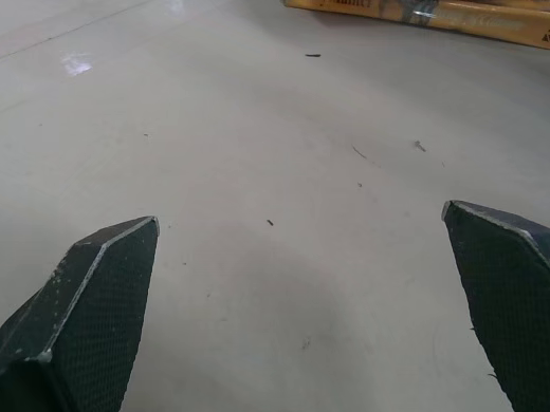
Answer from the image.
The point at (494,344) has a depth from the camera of 8.1 cm.
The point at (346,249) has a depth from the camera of 16.6 cm.
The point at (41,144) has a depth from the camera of 18.4 cm.
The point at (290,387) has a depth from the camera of 13.0 cm.
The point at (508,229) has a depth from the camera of 7.7 cm.
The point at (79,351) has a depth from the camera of 6.1 cm.
